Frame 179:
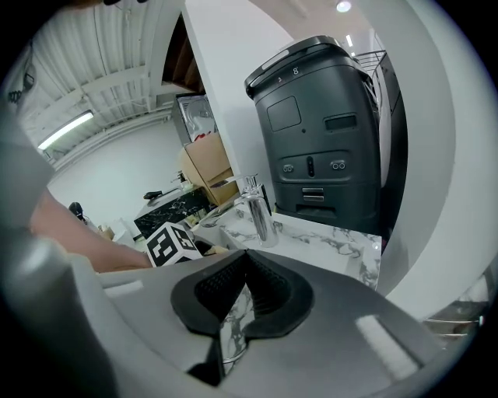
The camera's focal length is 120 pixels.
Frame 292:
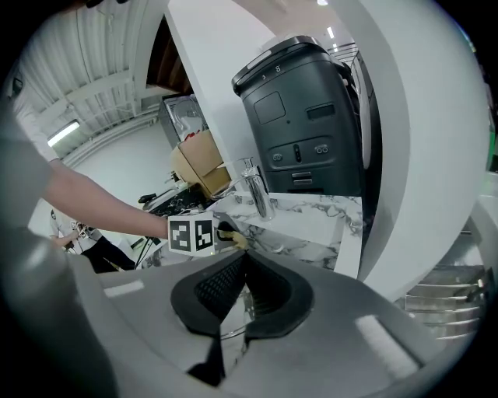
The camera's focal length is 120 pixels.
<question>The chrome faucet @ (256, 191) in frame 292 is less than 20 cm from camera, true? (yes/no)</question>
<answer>no</answer>
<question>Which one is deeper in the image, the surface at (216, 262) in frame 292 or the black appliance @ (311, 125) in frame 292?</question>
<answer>The more distant is the black appliance @ (311, 125) in frame 292.</answer>
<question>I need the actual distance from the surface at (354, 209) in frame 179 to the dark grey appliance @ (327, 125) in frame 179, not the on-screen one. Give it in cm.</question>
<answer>approx 35.9 cm</answer>
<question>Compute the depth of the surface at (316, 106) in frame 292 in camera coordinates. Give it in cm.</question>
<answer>The camera is 37.0 cm from the surface at (316, 106) in frame 292.</answer>
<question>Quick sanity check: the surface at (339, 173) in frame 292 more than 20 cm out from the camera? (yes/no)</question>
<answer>yes</answer>
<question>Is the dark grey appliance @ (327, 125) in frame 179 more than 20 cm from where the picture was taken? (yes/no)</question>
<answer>yes</answer>
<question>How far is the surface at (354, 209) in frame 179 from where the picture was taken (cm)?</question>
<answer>I'd say 39.8 cm.</answer>
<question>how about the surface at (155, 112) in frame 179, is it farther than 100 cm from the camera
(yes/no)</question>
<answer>yes</answer>
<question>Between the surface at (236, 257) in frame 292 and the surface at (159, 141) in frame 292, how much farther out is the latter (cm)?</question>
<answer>Something like 232.8 cm.</answer>
